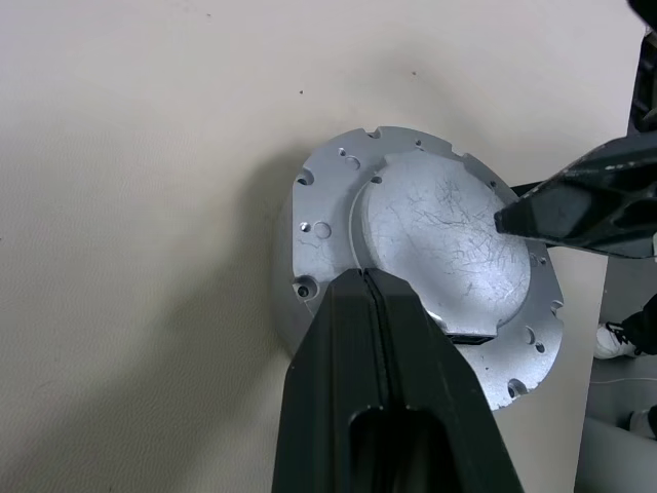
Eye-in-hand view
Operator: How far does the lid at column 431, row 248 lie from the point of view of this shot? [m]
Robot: roughly 0.113 m
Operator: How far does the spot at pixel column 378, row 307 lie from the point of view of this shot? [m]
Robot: roughly 0.075 m
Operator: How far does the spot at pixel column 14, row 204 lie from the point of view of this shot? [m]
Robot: roughly 0.107 m
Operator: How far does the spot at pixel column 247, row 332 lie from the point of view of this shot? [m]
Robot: roughly 0.118 m
